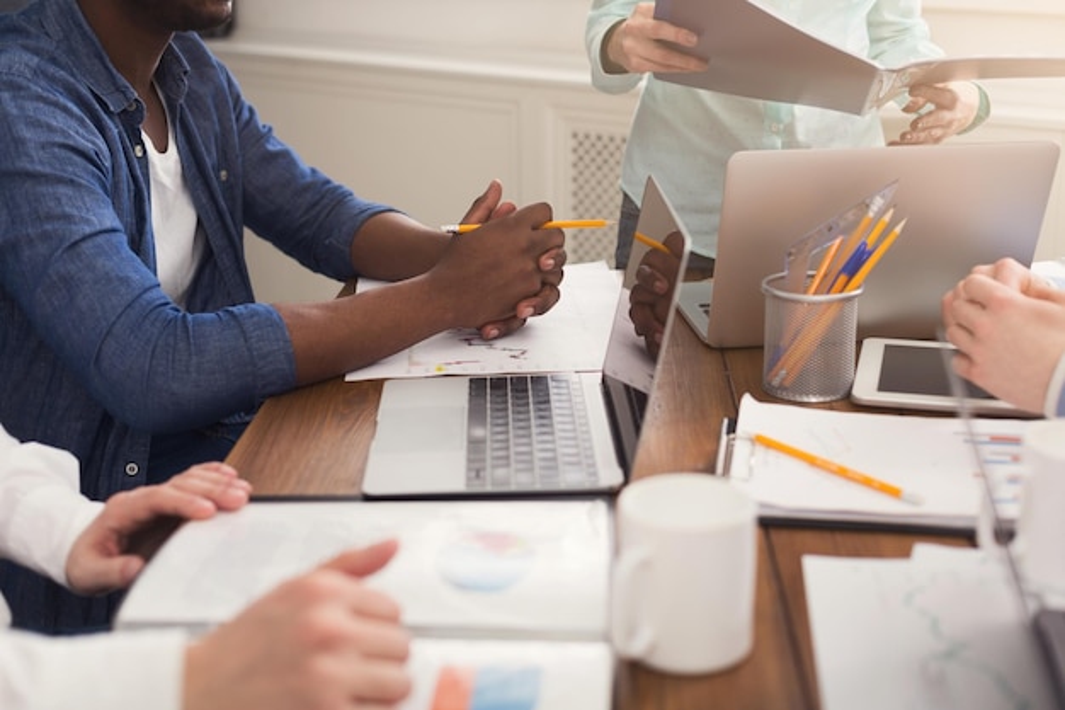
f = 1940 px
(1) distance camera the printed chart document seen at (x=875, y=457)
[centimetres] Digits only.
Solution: 134.9
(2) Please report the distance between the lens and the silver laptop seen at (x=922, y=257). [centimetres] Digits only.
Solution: 154.8
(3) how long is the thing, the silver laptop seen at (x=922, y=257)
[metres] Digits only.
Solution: 0.301
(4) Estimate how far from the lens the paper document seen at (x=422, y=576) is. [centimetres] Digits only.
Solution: 117.6
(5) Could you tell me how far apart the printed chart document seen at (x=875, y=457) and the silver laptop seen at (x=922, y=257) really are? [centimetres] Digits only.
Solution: 25.9
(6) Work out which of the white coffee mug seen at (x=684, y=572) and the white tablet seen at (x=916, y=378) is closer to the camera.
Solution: white coffee mug
